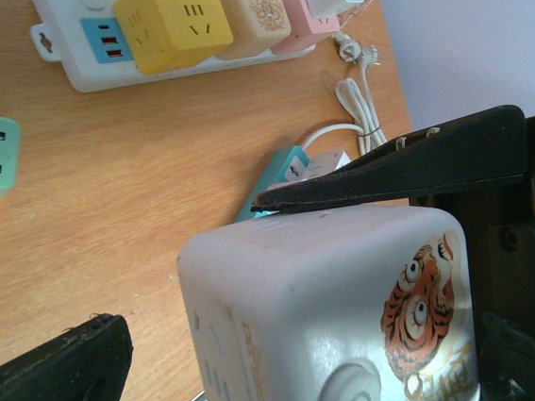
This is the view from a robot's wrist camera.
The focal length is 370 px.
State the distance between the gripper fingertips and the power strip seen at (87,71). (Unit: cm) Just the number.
27.3

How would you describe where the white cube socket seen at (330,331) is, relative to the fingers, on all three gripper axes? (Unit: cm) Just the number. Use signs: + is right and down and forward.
(0.5, -2.3, -2.1)

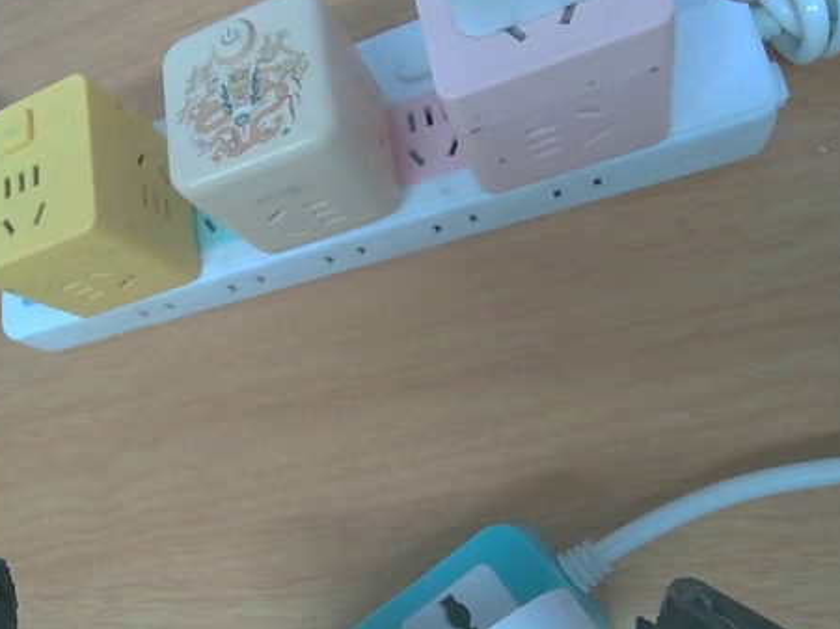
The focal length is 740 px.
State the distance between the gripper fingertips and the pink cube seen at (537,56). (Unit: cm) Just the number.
14.7

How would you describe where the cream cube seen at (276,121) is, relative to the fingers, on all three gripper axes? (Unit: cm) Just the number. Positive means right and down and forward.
(-1.6, -4.2, 14.3)

